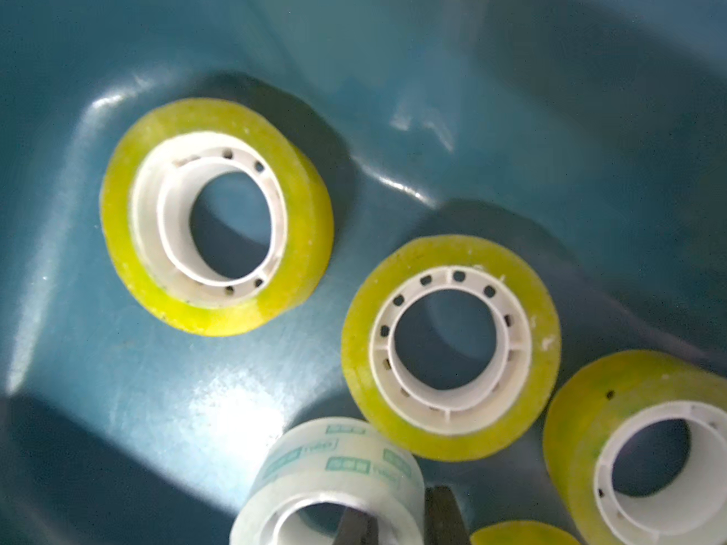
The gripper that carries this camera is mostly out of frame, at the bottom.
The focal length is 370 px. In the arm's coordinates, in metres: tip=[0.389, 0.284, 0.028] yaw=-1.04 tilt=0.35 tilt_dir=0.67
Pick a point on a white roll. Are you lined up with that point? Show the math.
White roll: at (331, 461)
Spot straight below the gripper: (401, 523)
Gap right in the image ≈ -0.016 m
Gap up in the image ≈ 0.018 m
Image right, in the arm's axes = (cos(yaw), sin(yaw)) = (cos(-1.04), sin(-1.04)) = (0.506, -0.862)
Image up, in the arm's axes = (-sin(yaw), cos(yaw)) = (0.862, 0.506)
Move = gap right × image right + gap up × image up = -0.016 × (0.506, -0.862) + 0.018 × (0.862, 0.506) = (0.007, 0.023) m
New position = tip + move = (0.389, 0.284) + (0.007, 0.023) = (0.396, 0.307) m
Length of the move = √(0.007² + 0.023²) = 0.024 m
Lined up (within 0.02 m)? 0.024 ≥ 0.02, so no
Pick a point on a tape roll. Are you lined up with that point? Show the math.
Tape roll: at (197, 139)
Spot straight below the gripper: (401, 523)
Gap right in the image ≈ -0.046 m
Gap up in the image ≈ 0.086 m
Image right, in the arm's axes = (cos(yaw), sin(yaw)) = (cos(-1.04), sin(-1.04)) = (0.506, -0.862)
Image up, in the arm's axes = (-sin(yaw), cos(yaw)) = (0.862, 0.506)
Move = gap right × image right + gap up × image up = -0.046 × (0.506, -0.862) + 0.086 × (0.862, 0.506) = (0.051, 0.083) m
New position = tip + move = (0.389, 0.284) + (0.051, 0.083) = (0.440, 0.367) m
Length of the move = √(0.051² + 0.083²) = 0.097 m
Lined up (within 0.02 m)? 0.097 ≥ 0.02, so no
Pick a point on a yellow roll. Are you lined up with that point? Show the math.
Yellow roll: at (457, 424)
Spot straight below the gripper: (401, 523)
Gap right in the image ≈ 0.013 m
Gap up in the image ≈ 0.027 m
Image right, in the arm's axes = (cos(yaw), sin(yaw)) = (cos(-1.04), sin(-1.04)) = (0.506, -0.862)
Image up, in the arm's axes = (-sin(yaw), cos(yaw)) = (0.862, 0.506)
Move = gap right × image right + gap up × image up = 0.013 × (0.506, -0.862) + 0.027 × (0.862, 0.506) = (0.030, 0.002) m
New position = tip + move = (0.389, 0.284) + (0.030, 0.002) = (0.419, 0.286) m
Length of the move = √(0.030² + 0.002²) = 0.030 m
Lined up (within 0.02 m)? 0.030 ≥ 0.02, so no
